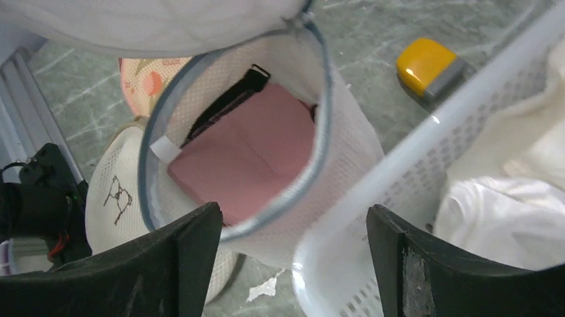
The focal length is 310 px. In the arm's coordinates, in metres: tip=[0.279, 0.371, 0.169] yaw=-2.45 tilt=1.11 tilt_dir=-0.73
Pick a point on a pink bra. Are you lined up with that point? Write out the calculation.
Pink bra: at (247, 148)
Where the gripper would land if it went straight down: (321, 217)
Error right in the picture ~ -0.061 m
Error up in the picture ~ 0.056 m
Picture right, in the arm's axes = (cos(yaw), sin(yaw)) = (cos(-2.45), sin(-2.45)) = (-0.770, -0.638)
Picture up, in the arm's axes = (-sin(yaw), cos(yaw)) = (0.638, -0.770)
Move = error right * picture right + error up * picture up = -0.061 * (-0.770, -0.638) + 0.056 * (0.638, -0.770) = (0.083, -0.004) m
Goal = tip + move = (0.279, 0.371) + (0.083, -0.004) = (0.362, 0.367) m
Length of the move = sqrt(0.083**2 + (-0.004)**2) = 0.083 m
Lined up (within 0.02 m)? 0.083 >= 0.02, so no
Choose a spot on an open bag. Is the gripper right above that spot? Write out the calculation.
Open bag: at (341, 144)
Where the gripper would land if it went straight down: (321, 217)
Error right in the picture ~ 0.017 m
Error up in the picture ~ 0.043 m
Picture right, in the arm's axes = (cos(yaw), sin(yaw)) = (cos(-2.45), sin(-2.45)) = (-0.770, -0.638)
Picture up, in the arm's axes = (-sin(yaw), cos(yaw)) = (0.638, -0.770)
Move = error right * picture right + error up * picture up = 0.017 * (-0.770, -0.638) + 0.043 * (0.638, -0.770) = (0.014, -0.044) m
Goal = tip + move = (0.279, 0.371) + (0.014, -0.044) = (0.293, 0.327) m
Length of the move = sqrt(0.014**2 + (-0.044)**2) = 0.046 m
Lined up (within 0.02 m)? 0.046 >= 0.02, so no
